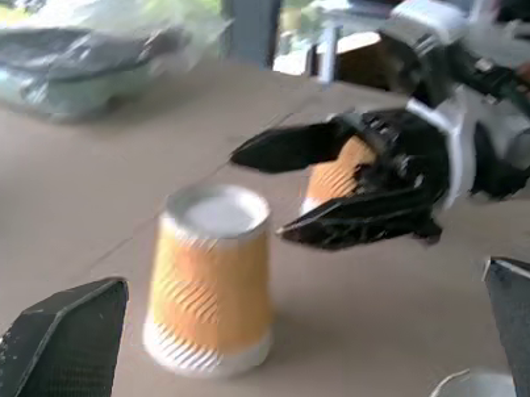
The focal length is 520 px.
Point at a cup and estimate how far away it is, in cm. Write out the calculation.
Pixel: (208, 325)
Edge pixels: (207, 186), (207, 376)
Apparent span = 376 - 186 = 190 px
Actual span ~ 9.8 cm
Distance = focal length * actual span / apparent span = 520 * 9.8 / 190 = 26.8 cm
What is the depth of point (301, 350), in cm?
29.3
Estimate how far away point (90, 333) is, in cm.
8.0
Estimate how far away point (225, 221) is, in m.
0.249
